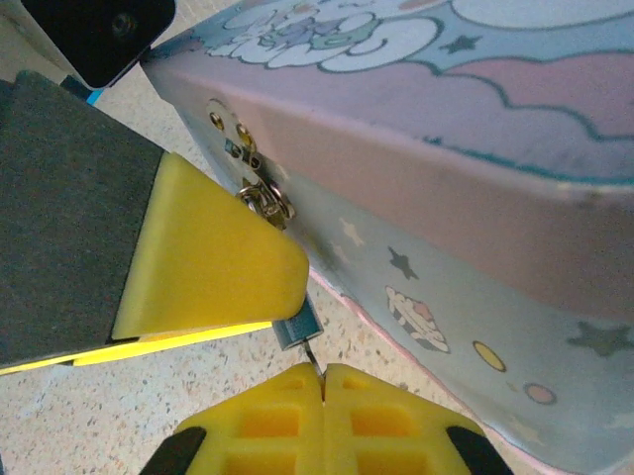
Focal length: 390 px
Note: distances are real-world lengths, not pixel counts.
As the crow flies, point (132, 180) to point (201, 360) is 16 centimeters.
Point (135, 391) lies at roughly 22 centimeters from the camera.
Weighing point (132, 180) against point (69, 423) for camera distance, the nearer is point (132, 180).
